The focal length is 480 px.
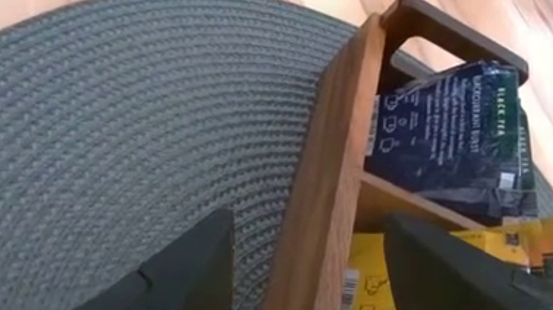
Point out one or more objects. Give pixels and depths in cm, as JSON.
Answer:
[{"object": "tray", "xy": [316, 199], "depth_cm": 17.5}]

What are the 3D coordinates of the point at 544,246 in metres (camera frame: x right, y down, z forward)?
(0.084, 0.029, 0.150)

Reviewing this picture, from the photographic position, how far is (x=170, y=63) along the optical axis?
21.2 centimetres

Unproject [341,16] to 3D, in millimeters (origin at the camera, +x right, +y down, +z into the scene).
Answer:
(38, -80, 276)

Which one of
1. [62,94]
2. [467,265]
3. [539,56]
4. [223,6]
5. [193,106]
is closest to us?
[467,265]

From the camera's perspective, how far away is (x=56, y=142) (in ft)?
0.58

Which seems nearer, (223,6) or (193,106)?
(193,106)

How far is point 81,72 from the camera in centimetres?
19.2

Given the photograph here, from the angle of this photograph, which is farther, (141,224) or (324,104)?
(324,104)

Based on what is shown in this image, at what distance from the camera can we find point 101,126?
0.19 meters

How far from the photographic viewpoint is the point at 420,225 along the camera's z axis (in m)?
0.10

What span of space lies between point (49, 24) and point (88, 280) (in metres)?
0.11

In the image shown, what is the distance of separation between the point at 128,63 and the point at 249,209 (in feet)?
0.27

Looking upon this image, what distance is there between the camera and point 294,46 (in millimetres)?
249

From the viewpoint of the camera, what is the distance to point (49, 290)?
155mm

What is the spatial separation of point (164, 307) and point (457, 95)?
0.16 m

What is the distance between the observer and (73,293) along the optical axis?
158 mm

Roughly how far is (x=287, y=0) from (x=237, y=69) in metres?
0.06
